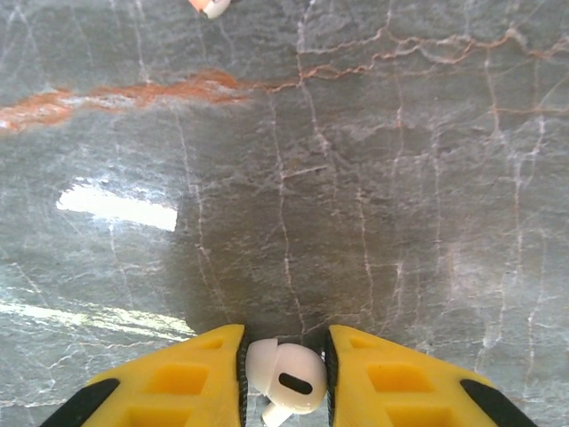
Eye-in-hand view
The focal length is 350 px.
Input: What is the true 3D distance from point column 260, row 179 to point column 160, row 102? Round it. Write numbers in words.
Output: one inch
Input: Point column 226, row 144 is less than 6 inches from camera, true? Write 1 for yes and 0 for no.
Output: 1
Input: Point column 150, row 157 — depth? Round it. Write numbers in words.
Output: three inches
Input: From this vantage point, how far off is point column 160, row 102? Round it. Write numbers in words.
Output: three inches
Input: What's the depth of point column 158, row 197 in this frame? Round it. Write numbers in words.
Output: three inches
